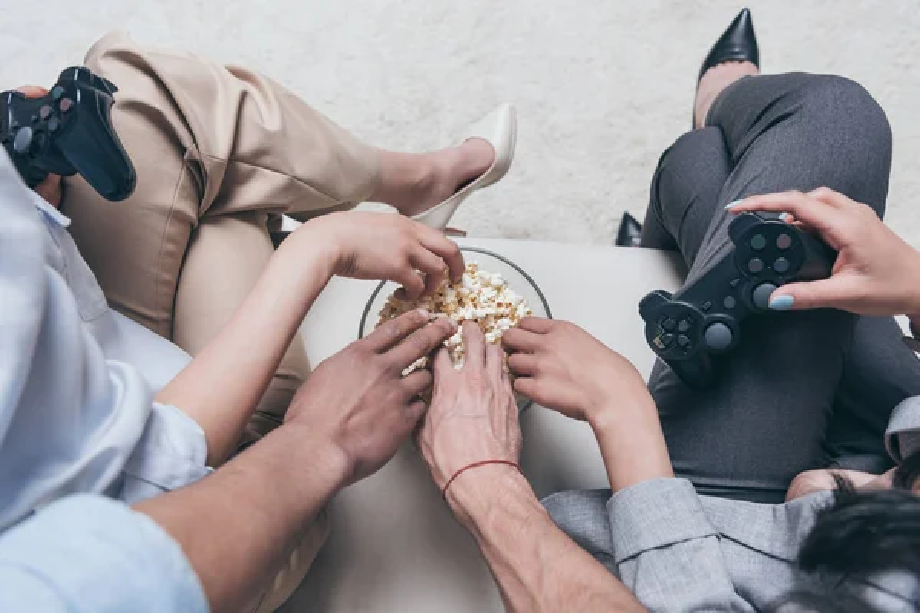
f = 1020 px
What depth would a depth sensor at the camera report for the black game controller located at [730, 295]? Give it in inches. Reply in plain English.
34.3 inches, roughly.
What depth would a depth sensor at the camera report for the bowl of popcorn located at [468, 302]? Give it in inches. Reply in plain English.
37.2 inches, roughly.
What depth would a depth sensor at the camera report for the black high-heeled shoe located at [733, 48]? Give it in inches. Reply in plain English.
50.9 inches, roughly.
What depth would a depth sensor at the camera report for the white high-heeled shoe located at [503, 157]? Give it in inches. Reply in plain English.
47.7 inches, roughly.
